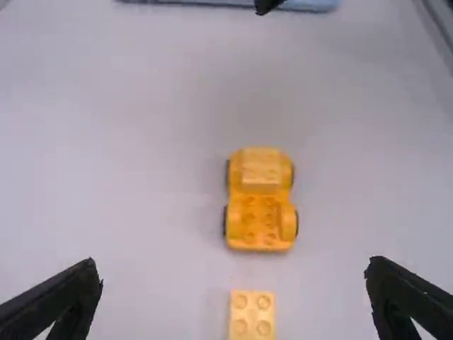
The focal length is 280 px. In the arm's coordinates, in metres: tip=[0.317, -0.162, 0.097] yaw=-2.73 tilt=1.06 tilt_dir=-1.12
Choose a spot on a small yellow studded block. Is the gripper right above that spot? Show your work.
Small yellow studded block: pixel (253, 310)
Spot straight below the gripper: (244, 316)
Offset right in the picture ≈ 0.006 m
Offset up in the picture ≈ 0.004 m
Picture right, in the arm's axes = (cos(yaw), sin(yaw)) = (cos(-2.73), sin(-2.73)) = (-0.916, -0.400)
Picture up, in the arm's axes = (-sin(yaw), cos(yaw)) = (0.400, -0.916)
Move = offset right · picture right + offset up · picture up = 0.006 · (-0.916, -0.400) + 0.004 · (0.400, -0.916) = (-0.004, -0.006) m
New position = tip + move = (0.317, -0.162) + (-0.004, -0.006) = (0.313, -0.168) m
Distance to move = √((-0.004)² + (-0.006)²) = 0.007 m
Lined up (within 0.02 m)? 0.007 < 0.02, so yes
